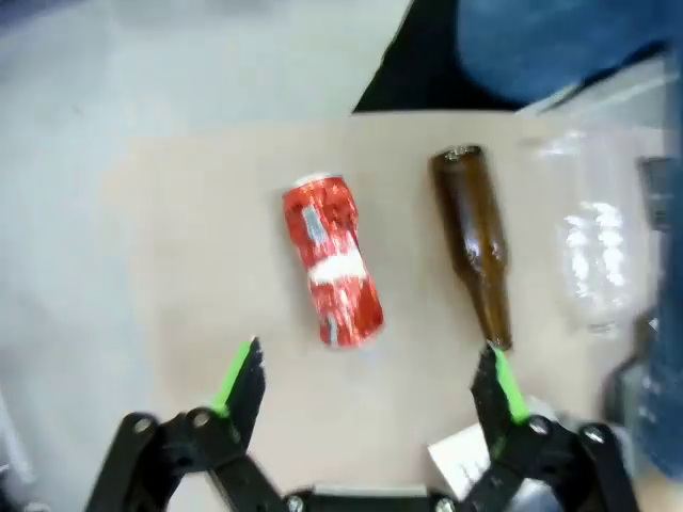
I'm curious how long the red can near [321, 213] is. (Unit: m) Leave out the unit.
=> 0.130
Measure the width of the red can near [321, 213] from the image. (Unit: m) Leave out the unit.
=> 0.042
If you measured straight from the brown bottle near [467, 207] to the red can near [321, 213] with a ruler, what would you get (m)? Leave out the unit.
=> 0.128
